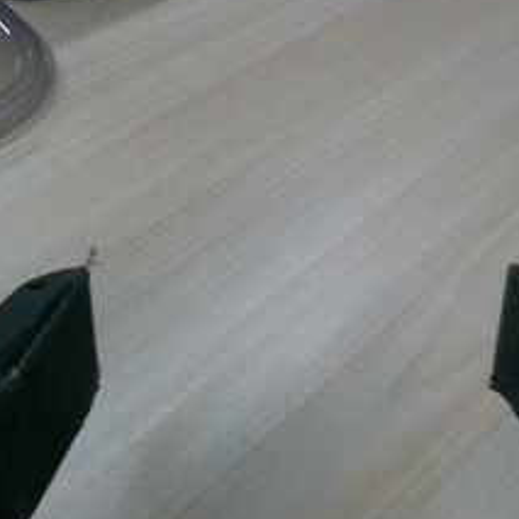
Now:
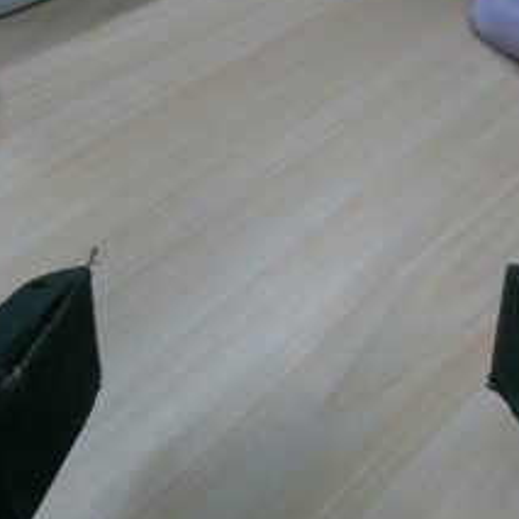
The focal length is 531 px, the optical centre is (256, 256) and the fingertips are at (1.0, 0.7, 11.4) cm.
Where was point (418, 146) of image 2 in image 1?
[483, 129]
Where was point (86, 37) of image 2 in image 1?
[146, 15]
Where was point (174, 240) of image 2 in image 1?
[240, 216]
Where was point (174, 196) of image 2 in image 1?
[238, 173]
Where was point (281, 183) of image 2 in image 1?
[345, 163]
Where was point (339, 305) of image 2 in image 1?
[408, 286]
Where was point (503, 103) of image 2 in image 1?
out of view
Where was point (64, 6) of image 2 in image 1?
out of view
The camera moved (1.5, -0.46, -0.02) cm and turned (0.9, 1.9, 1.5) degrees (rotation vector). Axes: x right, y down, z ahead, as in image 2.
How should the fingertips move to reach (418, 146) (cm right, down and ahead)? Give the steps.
Same point in image 1: (483, 129)
Lens distortion: small
Corrected for the turn = (483, 129) rotated by (-0.9, -1.9, -1.5) degrees = (458, 134)
Disparity in x = 458 − 418 = 40 px
Pixels from centre = 458 − 256 = 202 px
Depth = (focal length × move right − pixels from centre × move ahead) ÷ disparity = (531 × 1.5 − 202 × (-0.02)) ÷ 40 = (796.5 − (-4.04)) ÷ 40 = 800.54 ÷ 40 = 20.0 cm
Right of the camera = (x − centre x) × depth ÷ focal length = (418 − 256) × 20.0 ÷ 531 = 6.1 cm
Down from the camera = (y − centre y) × depth ÷ focal length = (146 − 256) × 20.0 ÷ 531 = -4.1 cm
Offset = (right, down, depth) − fingertips = (6.1, -4.1, 20.0) − (1.0, 0.7, 11.4) = (5.1, -4.8, 8.6) cm
Between the fingers? no
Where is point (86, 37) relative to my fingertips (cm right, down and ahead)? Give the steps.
Same point in image 1: (146, 15)
Lens distortion: small
Corrected for the turn = (146, 15) rotated by (-0.9, -1.9, -1.5) degrees = (122, 26)
Disparity in x = 122 − 86 = 36 px
Pixels from centre = 122 − 256 = -134 px
Depth = (focal length × move right − pixels from centre × move ahead) ÷ disparity = (531 × 1.5 − (-134) × (-0.02)) ÷ 36 = (796.5 − 2.68) ÷ 36 = 793.82 ÷ 36 = 22.1 cm
Right of the camera = (x − centre x) × depth ÷ focal length = (86 − 256) × 22.1 ÷ 531 = -7.1 cm
Down from the camera = (y − centre y) × depth ÷ focal length = (37 − 256) × 22.1 ÷ 531 = -9.1 cm
Offset = (right, down, depth) − fingertips = (-7.1, -9.1, 22.1) − (1.0, 0.7, 11.4) = (-8.1, -9.8, 10.7) cm
Between the fingers? no
